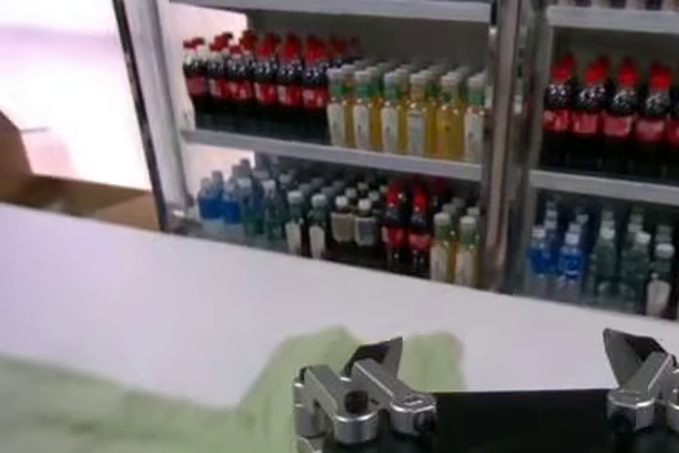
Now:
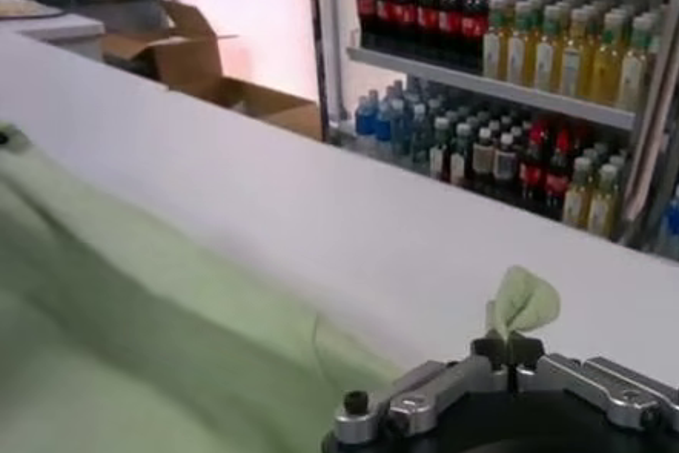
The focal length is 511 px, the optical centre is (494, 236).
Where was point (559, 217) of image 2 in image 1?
[428, 274]
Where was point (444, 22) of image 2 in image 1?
[284, 96]
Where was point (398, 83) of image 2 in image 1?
[245, 162]
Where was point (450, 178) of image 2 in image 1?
[311, 252]
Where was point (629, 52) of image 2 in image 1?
[468, 109]
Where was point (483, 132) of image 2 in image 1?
[339, 201]
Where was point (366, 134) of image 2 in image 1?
[212, 218]
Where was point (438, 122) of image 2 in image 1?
[291, 196]
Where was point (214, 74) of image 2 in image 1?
[21, 173]
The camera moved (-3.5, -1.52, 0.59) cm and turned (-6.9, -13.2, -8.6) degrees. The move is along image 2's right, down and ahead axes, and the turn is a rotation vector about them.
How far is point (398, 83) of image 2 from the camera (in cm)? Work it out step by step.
In image 1: (245, 162)
Lens distortion: small
Without the rotation = (245, 162) rotated by (6.9, 13.2, 8.6) degrees = (390, 80)
Parallax in x = 390 − 398 = -8 px, too small to triangulate
Depth ≈ 168.2 cm
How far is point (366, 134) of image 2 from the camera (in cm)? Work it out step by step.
In image 1: (212, 218)
Lens distortion: small
Without the rotation = (212, 218) rotated by (6.9, 13.2, 8.6) degrees = (357, 130)
Parallax in x = 357 − 366 = -9 px, too small to triangulate
Depth ≈ 159.2 cm
